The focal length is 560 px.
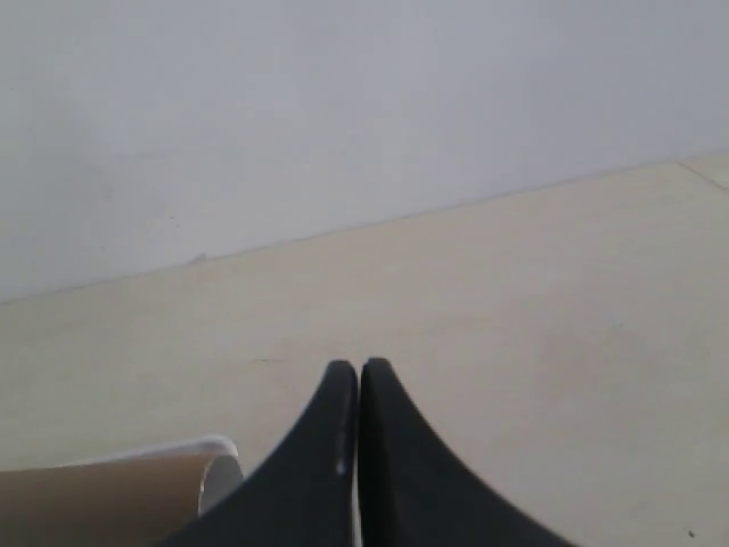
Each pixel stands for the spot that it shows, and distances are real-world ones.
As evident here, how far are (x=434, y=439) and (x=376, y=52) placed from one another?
0.56m

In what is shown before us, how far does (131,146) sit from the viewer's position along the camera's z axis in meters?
0.63

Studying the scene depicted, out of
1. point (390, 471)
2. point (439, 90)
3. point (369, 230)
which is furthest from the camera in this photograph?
point (369, 230)

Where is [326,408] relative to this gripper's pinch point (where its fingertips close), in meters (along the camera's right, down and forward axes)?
(-0.006, -0.006, -0.027)

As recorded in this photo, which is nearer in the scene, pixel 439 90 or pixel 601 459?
pixel 601 459

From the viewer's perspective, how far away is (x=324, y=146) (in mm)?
639

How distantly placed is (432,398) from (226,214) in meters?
0.37

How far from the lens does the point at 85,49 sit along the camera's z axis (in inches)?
23.00

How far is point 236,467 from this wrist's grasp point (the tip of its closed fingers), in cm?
27.1

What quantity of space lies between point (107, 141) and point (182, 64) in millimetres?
126

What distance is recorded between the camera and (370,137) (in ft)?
2.09

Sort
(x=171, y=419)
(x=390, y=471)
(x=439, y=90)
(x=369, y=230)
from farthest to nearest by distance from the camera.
1. (x=369, y=230)
2. (x=439, y=90)
3. (x=171, y=419)
4. (x=390, y=471)

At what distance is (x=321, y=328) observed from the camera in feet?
1.71

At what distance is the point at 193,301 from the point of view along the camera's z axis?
0.63 metres

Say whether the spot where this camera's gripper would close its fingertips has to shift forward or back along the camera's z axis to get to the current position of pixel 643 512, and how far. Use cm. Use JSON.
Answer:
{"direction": "forward", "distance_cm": 18.0}

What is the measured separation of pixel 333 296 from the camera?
57.0 centimetres

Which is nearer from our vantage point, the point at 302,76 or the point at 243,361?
the point at 243,361

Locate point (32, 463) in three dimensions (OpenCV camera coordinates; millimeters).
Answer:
(-257, 166, 441)

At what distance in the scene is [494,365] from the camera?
1.397 feet

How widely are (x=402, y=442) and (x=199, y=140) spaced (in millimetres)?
599

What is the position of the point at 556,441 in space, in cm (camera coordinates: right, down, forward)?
(12.1, 11.9, 35.2)

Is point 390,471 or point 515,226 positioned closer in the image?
point 390,471

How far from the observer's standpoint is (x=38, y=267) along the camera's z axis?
27.49 inches

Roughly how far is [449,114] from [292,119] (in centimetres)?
17.5

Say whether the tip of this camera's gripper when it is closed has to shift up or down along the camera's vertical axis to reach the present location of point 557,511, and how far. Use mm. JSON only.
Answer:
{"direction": "down", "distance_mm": 111}

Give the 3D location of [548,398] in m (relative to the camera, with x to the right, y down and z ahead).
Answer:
(0.127, 0.101, 0.385)

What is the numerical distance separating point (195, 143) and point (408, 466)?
0.61m
